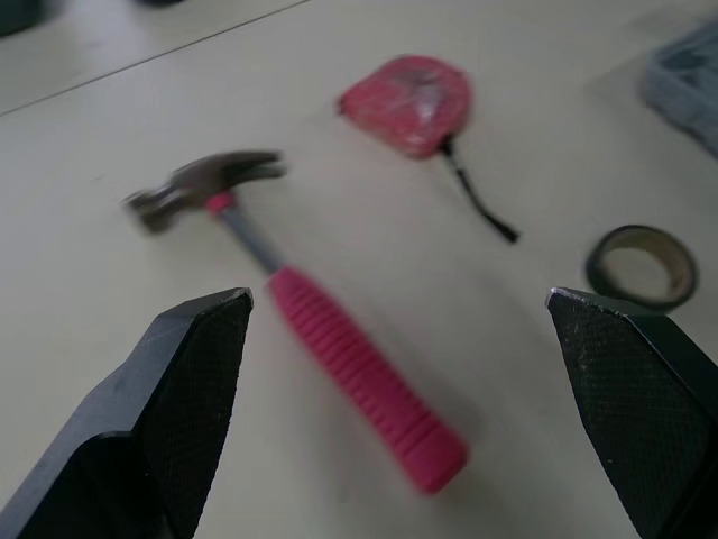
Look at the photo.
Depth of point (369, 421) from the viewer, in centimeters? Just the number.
15.1
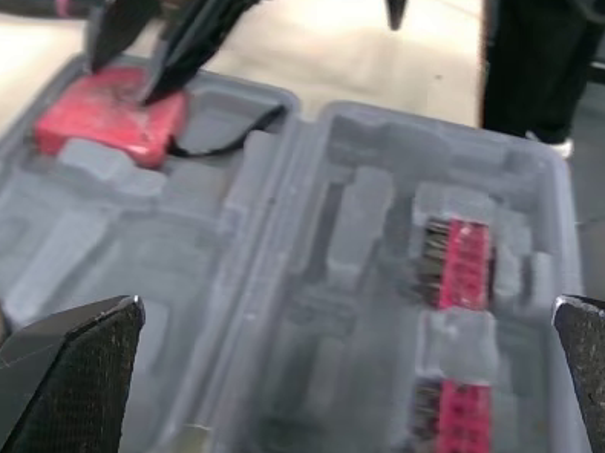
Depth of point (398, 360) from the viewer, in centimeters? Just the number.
21.9
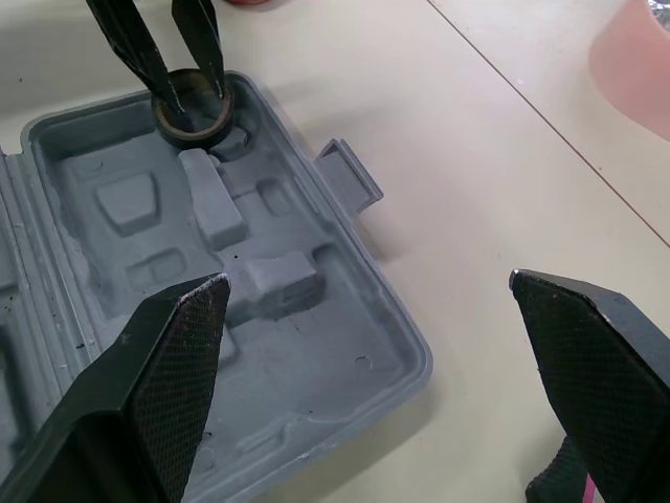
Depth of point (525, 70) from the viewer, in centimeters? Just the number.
31.2
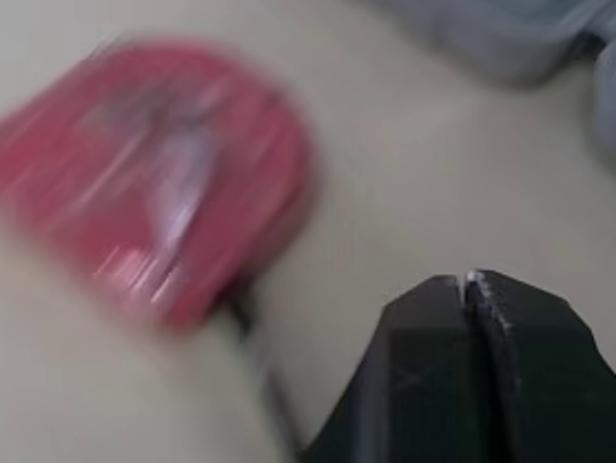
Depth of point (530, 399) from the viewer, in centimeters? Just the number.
6.6
